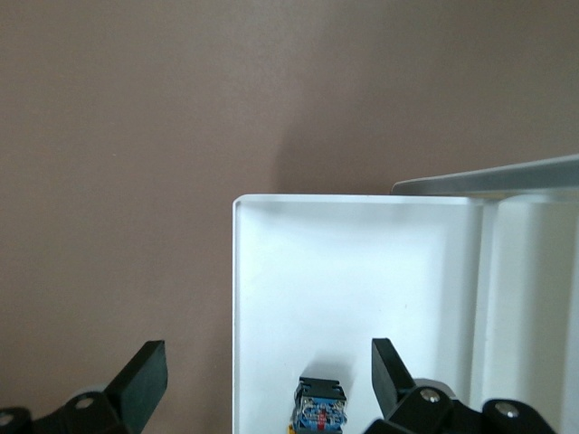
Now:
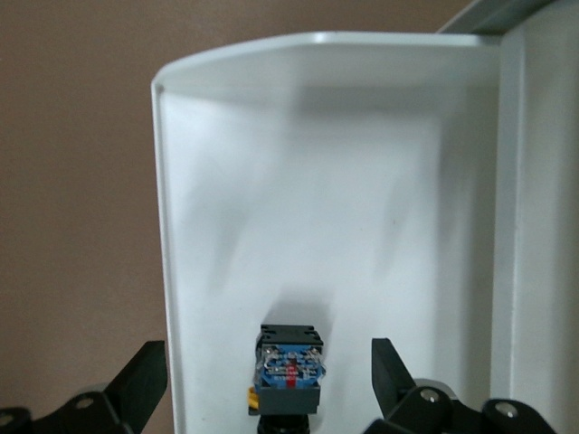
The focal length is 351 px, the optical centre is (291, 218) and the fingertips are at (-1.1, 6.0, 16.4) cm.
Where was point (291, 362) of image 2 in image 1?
[322, 411]
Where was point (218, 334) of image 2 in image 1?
[267, 382]
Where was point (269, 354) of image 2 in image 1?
[306, 404]
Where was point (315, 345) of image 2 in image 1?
[340, 400]
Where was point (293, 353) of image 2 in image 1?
[324, 404]
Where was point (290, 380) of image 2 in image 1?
[320, 424]
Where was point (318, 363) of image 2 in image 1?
[342, 413]
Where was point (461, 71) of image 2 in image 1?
[456, 217]
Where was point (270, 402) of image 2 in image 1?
out of view
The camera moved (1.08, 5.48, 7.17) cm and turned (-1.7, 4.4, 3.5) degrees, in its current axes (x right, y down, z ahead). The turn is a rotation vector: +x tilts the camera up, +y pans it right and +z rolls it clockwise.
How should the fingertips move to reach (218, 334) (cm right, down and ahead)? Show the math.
Same point in image 1: (267, 382)
Lens distortion: small
Without the rotation = (267, 382) rotated by (1.7, -4.4, -3.5) degrees = (250, 373)
Disparity in y = 373 − 334 = 39 px
Pixels from centre = 373 − 218 = 155 px
Depth = (focal length × move down − pixels from centre × move ahead) ÷ disparity = (351 × 5.48 − 155 × 7.17) ÷ 39 = (1923.48 − 1111.35) ÷ 39 = 812.13 ÷ 39 = 20.8 cm
Right of the camera = (x − centre x) × depth ÷ focal length = (218 − 291) × 20.8 ÷ 351 = -4.3 cm
Down from the camera = (y − centre y) × depth ÷ focal length = (334 − 218) × 20.8 ÷ 351 = 6.9 cm
Offset = (right, down, depth) − fingertips = (-4.3, 6.9, 20.8) − (-1.1, 6.0, 16.4) = (-3.2, 0.9, 4.4) cm
Between the fingers? no
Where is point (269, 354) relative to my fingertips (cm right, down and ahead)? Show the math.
Same point in image 1: (306, 404)
Lens distortion: small
Without the rotation = (306, 404) rotated by (1.7, -4.4, -3.5) degrees = (290, 390)
Disparity in y = 390 − 354 = 36 px
Pixels from centre = 390 − 218 = 172 px
Depth = (focal length × move down − pixels from centre × move ahead) ÷ disparity = (351 × 5.48 − 172 × 7.17) ÷ 36 = (1923.48 − 1233.24) ÷ 36 = 690.24 ÷ 36 = 19.2 cm
Right of the camera = (x − centre x) × depth ÷ focal length = (269 − 291) × 19.2 ÷ 351 = -1.2 cm
Down from the camera = (y − centre y) × depth ÷ focal length = (354 − 218) × 19.2 ÷ 351 = 7.4 cm
Offset = (right, down, depth) − fingertips = (-1.2, 7.4, 19.2) − (-1.1, 6.0, 16.4) = (-0.1, 1.4, 2.8) cm
Between the fingers? no
